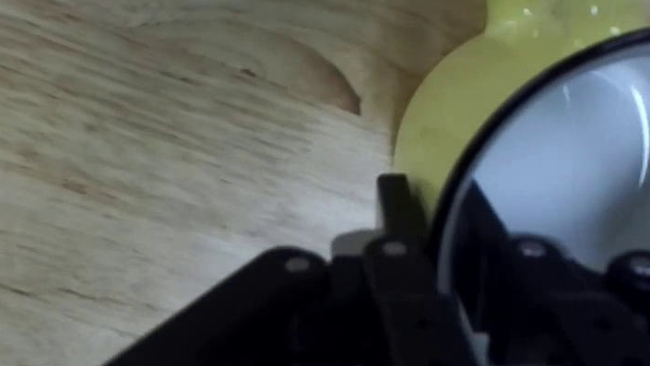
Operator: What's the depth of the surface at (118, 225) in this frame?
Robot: 22.5 centimeters
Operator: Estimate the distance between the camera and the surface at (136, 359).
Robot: 9.8 centimeters
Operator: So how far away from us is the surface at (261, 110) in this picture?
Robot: 21.3 centimeters
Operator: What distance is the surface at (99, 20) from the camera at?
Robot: 20.4 centimeters
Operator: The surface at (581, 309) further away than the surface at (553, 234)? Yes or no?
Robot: no
